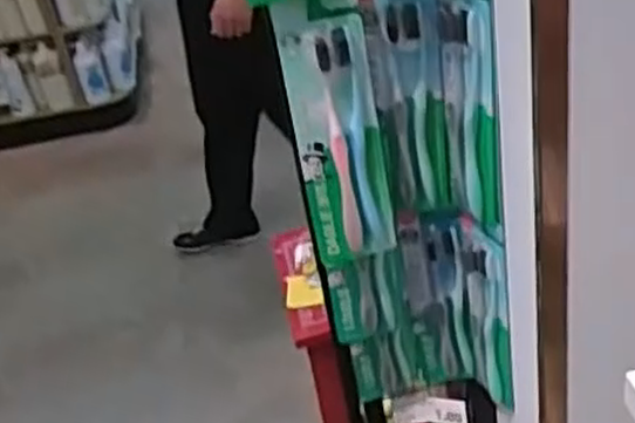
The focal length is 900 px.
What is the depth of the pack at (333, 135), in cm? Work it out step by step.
Endpoints: (301, 2), (345, 262)
True size ≈ 22.5 cm
Apparent size = √((345 - 301)² + (262 - 2)²) = 264 px
Depth = focal length × true size / apparent size = 900 × 22.5 / 264 = 76.7 cm
